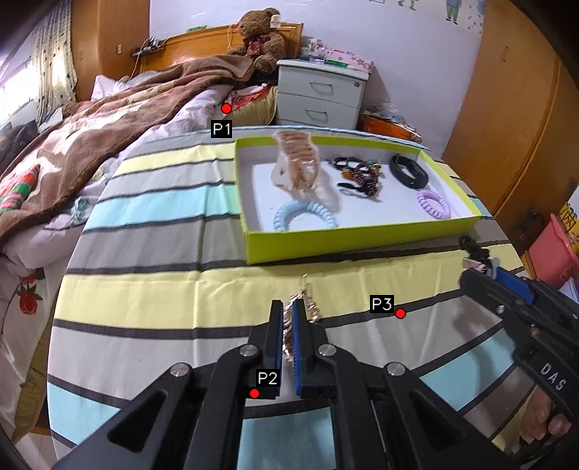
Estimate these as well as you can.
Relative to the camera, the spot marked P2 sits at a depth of 6.6 centimeters.
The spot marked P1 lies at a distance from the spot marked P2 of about 87.0 centimeters.
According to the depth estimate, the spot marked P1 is 68.7 centimeters from the camera.
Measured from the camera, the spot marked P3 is 14.7 centimeters away.
